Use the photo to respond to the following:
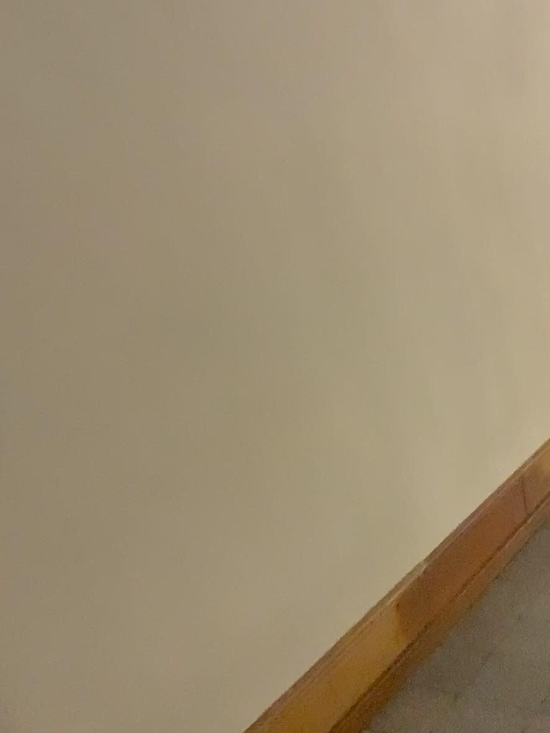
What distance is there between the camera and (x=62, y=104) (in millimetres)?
1659

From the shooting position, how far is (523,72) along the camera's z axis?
325cm

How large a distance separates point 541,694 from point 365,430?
2.54 feet

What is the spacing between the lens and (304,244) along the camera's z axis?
88.1 inches

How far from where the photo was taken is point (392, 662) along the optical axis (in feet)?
8.22

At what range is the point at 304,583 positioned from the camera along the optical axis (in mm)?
2250

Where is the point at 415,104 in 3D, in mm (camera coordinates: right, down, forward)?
(381, -704, 2657)

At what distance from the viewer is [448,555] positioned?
9.11 ft

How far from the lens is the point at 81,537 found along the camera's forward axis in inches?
66.7

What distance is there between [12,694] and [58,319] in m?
0.61

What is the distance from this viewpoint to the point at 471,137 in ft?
9.64

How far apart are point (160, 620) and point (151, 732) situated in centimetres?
21

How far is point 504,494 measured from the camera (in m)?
3.12

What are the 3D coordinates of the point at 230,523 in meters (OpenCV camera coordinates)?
(-0.09, 0.32, 2.03)

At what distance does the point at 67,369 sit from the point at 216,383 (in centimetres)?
39

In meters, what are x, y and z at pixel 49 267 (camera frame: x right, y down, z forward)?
(-0.37, -0.16, 1.63)
